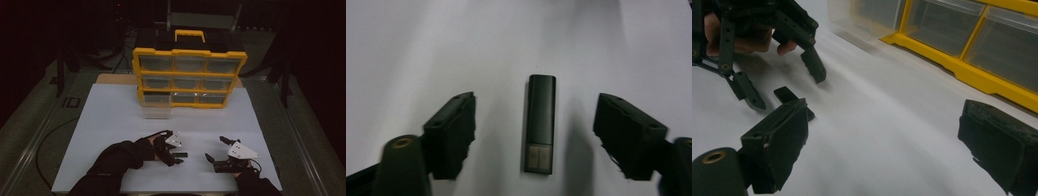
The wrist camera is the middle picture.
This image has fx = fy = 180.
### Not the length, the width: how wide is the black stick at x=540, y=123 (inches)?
0.6

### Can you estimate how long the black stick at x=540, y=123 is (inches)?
2.3

